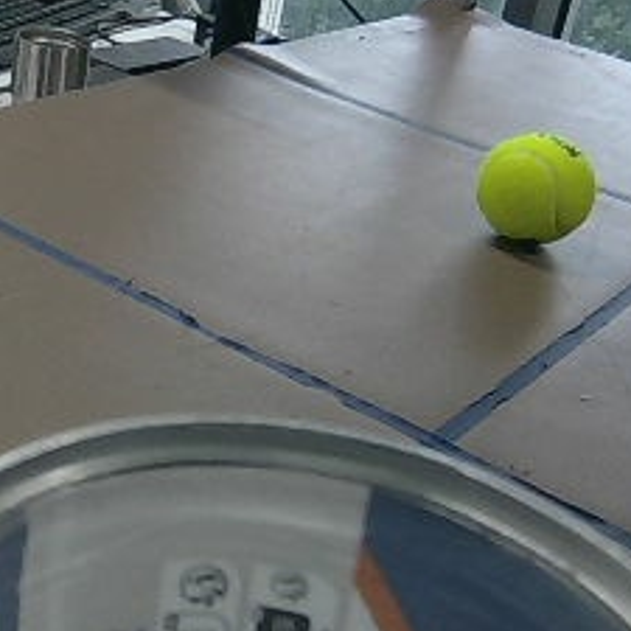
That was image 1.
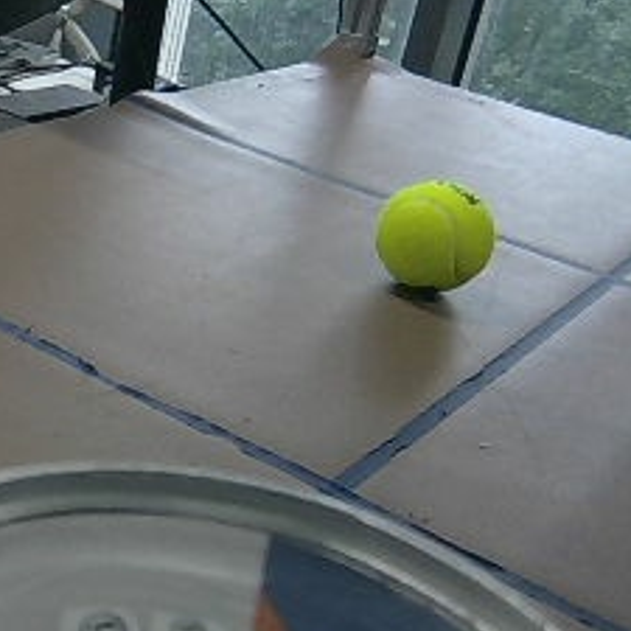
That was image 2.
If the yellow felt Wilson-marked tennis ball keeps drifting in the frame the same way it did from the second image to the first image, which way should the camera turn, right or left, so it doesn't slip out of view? right
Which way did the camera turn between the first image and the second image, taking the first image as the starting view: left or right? right
